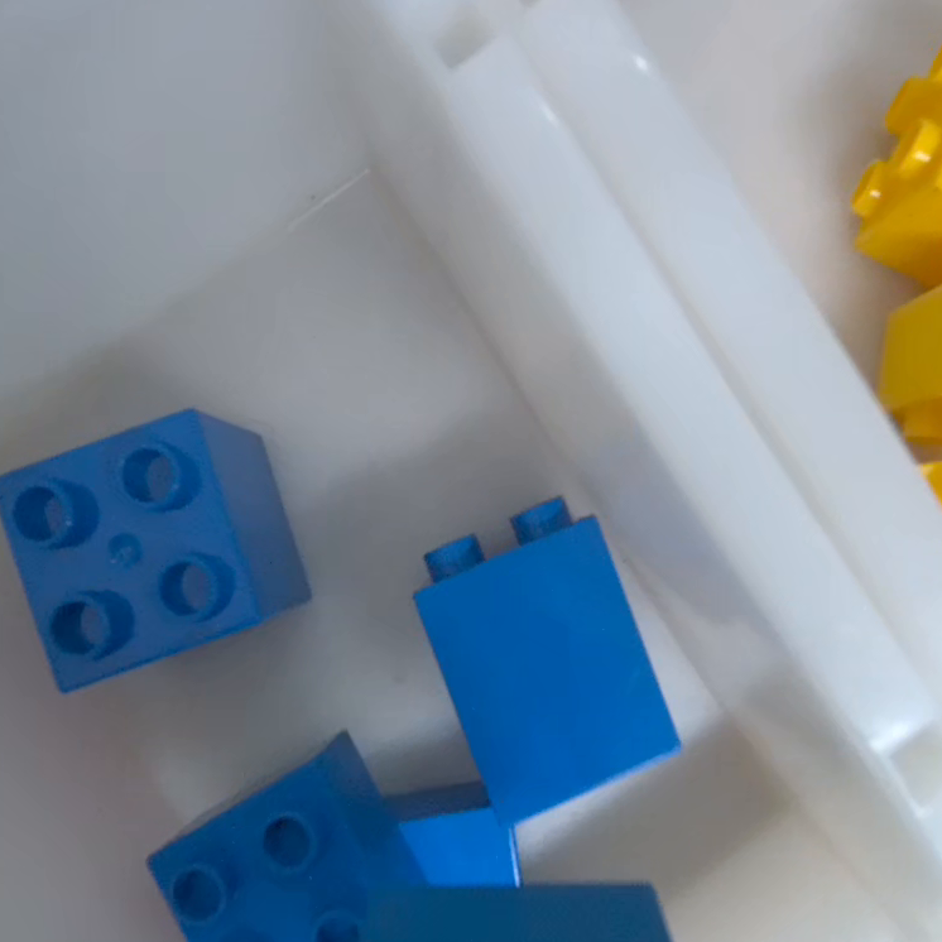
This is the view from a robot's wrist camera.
Which side of the blue lego at <153, 547>, right or left from the camera's view, can a gripper come in from sideways with no risk of bumping the blue brick at <532, 625>?
Answer:
left
If the blue brick at <532, 625> and the blue lego at <153, 547> were both pushed leftward across the camera's view, which of the blue brick at <532, 625> or the blue lego at <153, 547> would be in the lead?
Answer:
the blue lego
